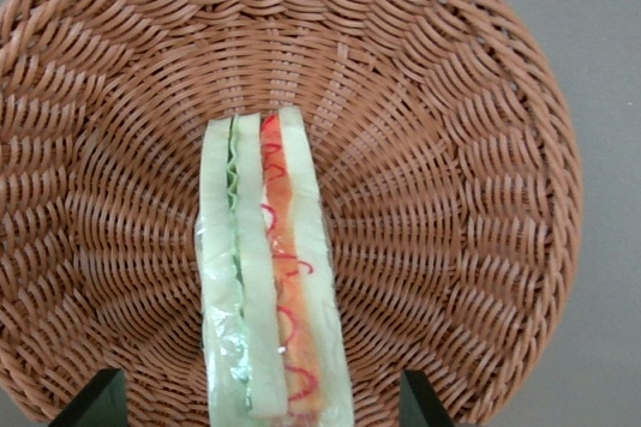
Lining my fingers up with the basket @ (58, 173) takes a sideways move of 115 mm to the left.
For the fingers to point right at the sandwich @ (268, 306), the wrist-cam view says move up.
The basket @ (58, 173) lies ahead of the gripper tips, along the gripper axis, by 93 mm.
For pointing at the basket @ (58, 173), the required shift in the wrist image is up.
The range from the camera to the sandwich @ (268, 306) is 166 mm.
